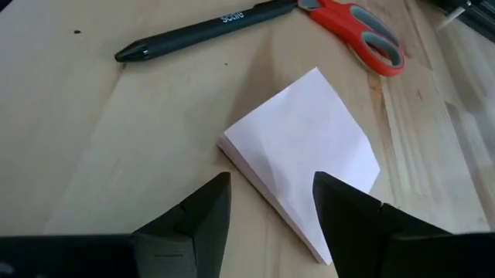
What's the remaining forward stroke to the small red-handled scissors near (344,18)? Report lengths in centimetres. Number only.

13.3

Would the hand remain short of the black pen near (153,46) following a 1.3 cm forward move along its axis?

Yep.

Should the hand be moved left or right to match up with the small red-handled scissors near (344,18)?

right

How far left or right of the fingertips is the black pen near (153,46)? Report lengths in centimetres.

5.7 to the left

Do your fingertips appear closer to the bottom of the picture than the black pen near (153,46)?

Yep.

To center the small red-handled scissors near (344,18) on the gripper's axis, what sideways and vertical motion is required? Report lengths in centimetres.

6.6 to the right / 7.7 up

